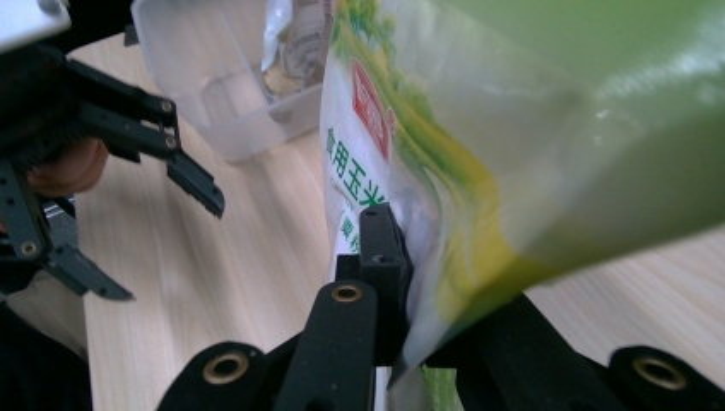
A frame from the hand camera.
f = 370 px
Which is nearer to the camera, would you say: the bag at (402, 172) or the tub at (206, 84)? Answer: the bag
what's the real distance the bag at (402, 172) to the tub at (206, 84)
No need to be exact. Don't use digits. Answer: thirty-five centimetres
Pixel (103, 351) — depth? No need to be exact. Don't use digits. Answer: twenty-four centimetres
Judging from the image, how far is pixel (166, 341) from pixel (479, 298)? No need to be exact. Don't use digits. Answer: twenty-four centimetres
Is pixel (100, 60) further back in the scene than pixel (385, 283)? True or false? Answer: true
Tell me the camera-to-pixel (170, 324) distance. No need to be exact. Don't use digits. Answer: twenty-five centimetres
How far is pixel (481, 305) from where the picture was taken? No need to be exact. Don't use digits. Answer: seven centimetres
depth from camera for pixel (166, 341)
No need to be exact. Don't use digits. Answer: twenty-four centimetres
